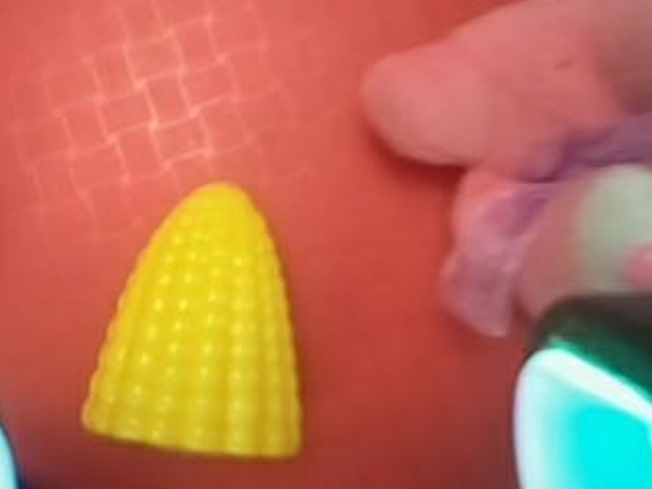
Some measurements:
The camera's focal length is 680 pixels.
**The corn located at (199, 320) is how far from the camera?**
Approx. 10 cm.

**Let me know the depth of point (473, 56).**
Approx. 11 cm.

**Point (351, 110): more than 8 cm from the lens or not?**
Yes.

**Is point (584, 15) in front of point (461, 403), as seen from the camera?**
Yes.

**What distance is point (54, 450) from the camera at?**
Approx. 12 cm.

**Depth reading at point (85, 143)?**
Approx. 13 cm.

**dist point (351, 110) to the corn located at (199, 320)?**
Approx. 5 cm.

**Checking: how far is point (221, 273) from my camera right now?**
Approx. 11 cm.

